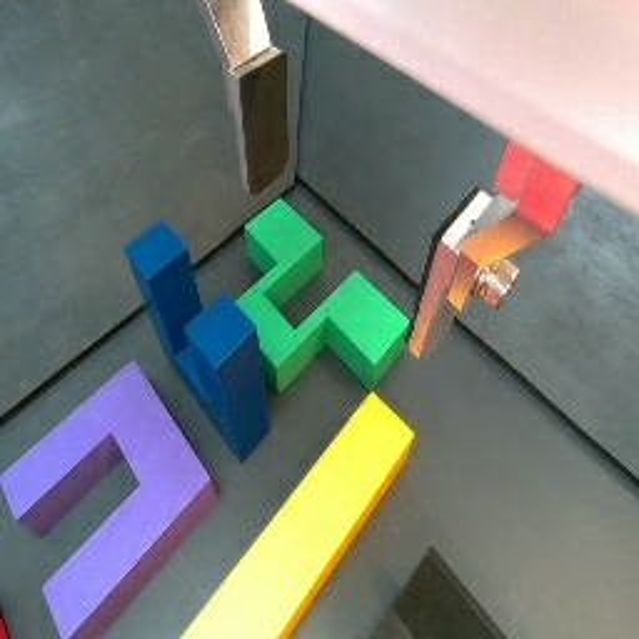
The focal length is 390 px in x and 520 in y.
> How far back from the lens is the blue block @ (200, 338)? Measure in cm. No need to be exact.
22 cm
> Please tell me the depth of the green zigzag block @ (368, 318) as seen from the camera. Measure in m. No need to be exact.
0.32 m
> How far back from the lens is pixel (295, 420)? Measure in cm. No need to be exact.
31 cm
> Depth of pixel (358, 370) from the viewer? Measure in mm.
318 mm
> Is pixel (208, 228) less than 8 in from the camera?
no
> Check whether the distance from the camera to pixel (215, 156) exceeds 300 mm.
yes
